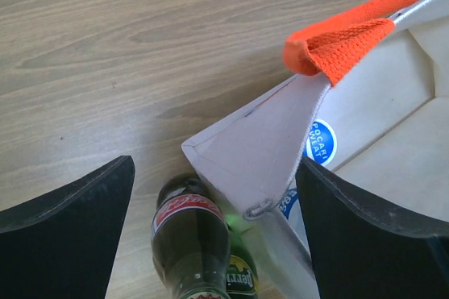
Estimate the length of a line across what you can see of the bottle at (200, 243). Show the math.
Actual size ≈ 5.0 cm
Endpoints: (152, 247), (229, 242)
Size in pixels = √((229 − 152)² + (247 − 242)²) = 77 px
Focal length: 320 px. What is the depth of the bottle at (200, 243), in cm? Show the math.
Depth = focal length × actual size ÷ size in pixels = 320 × 5.0 ÷ 77 = 20.8 cm
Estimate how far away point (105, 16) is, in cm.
35.4
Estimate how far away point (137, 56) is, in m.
0.360
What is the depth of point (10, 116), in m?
0.335
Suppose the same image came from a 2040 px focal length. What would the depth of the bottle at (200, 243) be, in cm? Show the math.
Depth = focal length × actual size ÷ size in pixels = 2040 × 5.0 ÷ 77 = 132.5 cm
